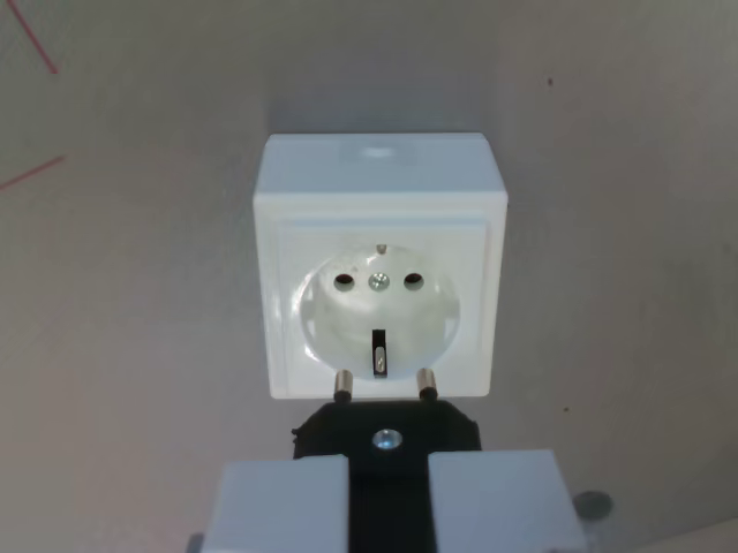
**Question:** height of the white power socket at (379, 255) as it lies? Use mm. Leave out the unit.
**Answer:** 51

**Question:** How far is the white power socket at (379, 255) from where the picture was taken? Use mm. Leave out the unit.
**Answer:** 185

